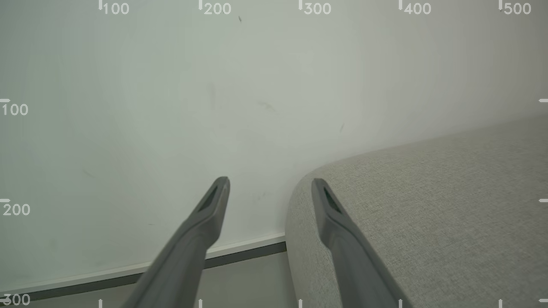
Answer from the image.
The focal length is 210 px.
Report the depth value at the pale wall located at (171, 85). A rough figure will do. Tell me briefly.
The depth is 40cm.
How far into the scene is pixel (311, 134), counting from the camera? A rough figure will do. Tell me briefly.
48cm.
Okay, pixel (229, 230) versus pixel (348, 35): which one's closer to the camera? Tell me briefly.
That would be pixel (348, 35).
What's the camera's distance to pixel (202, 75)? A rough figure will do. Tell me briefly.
That's 40cm.
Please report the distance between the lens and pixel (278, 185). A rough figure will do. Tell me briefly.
53cm or so.
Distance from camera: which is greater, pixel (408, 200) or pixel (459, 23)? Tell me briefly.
Farther: pixel (459, 23)
